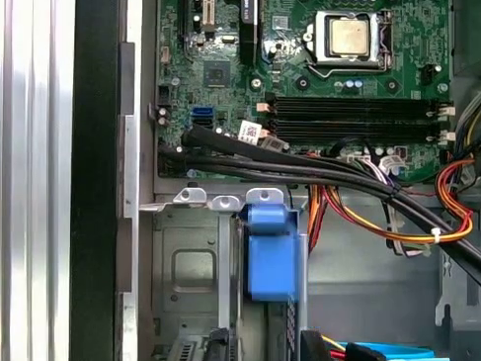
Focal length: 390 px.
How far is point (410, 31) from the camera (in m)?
0.329
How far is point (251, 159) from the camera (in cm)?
25.4
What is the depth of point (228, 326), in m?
0.182
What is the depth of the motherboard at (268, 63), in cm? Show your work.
True size ~ 24.5 cm
Opposite edges: (158, 63), (448, 63)
Size in the image = 448 - 158 = 290 px
Depth = focal length * true size / size in the image = 390 * 24.5 / 290 = 32.9 cm
